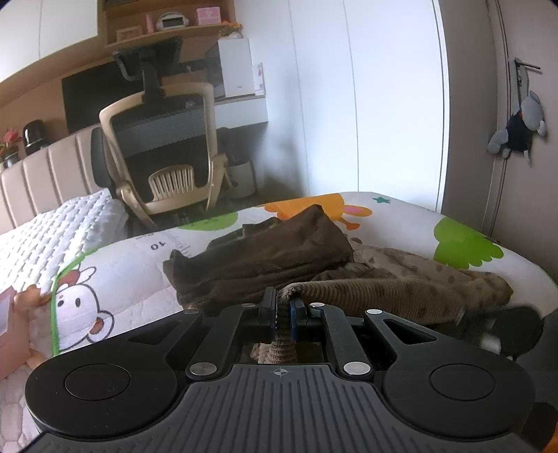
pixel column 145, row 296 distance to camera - 372 mm
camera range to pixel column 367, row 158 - 929 mm
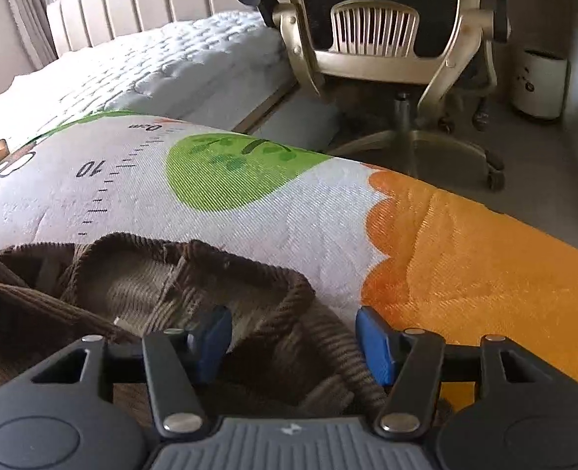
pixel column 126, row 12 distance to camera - 1226 mm
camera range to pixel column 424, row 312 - 142 mm
